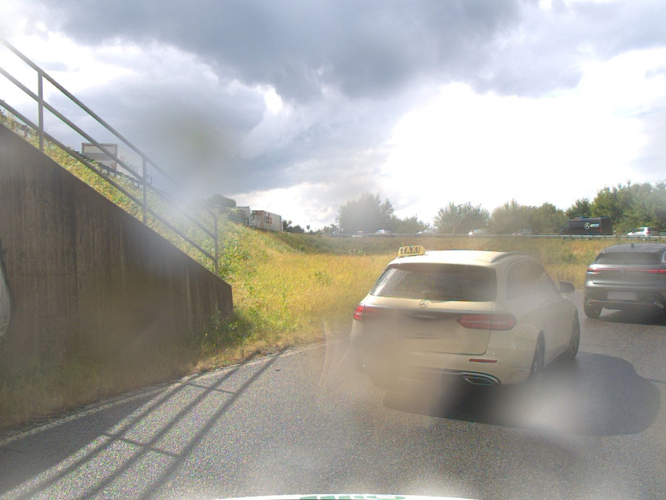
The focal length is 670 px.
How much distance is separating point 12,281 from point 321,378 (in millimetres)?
4123

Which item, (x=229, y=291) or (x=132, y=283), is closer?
(x=132, y=283)

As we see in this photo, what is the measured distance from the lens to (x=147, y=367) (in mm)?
8279

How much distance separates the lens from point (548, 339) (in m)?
7.22

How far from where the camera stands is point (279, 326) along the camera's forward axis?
42.7ft

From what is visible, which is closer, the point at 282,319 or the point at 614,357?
the point at 614,357

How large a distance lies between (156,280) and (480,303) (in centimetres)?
639

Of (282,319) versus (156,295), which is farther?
(282,319)

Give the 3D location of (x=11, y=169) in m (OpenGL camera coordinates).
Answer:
(-4.11, 0.98, -8.51)

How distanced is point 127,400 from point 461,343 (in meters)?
3.28

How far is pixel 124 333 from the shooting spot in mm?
10250

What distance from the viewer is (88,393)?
665 centimetres

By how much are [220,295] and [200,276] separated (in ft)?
2.15

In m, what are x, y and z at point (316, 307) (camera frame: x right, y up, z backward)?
(-0.41, -1.39, -17.03)

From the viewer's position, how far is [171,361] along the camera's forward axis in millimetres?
8627

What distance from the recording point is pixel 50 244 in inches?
357

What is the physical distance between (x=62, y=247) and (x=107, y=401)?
3.35m

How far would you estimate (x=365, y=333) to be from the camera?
664 centimetres

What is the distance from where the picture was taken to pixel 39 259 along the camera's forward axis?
885 cm

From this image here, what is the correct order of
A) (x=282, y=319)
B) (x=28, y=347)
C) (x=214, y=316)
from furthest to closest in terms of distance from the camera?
(x=282, y=319) > (x=214, y=316) > (x=28, y=347)

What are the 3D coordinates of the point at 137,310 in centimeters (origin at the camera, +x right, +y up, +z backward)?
(-309, -91, -1056)

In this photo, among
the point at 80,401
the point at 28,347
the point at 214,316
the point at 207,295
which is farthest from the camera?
the point at 207,295

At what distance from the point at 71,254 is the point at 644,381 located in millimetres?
7595
